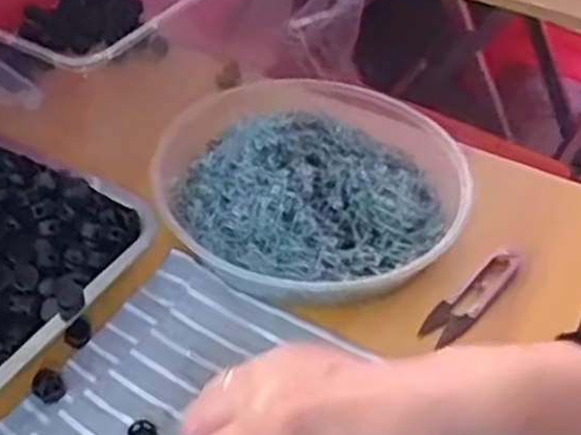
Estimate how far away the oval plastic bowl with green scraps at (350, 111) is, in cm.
57.3
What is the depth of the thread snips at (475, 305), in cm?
51.9
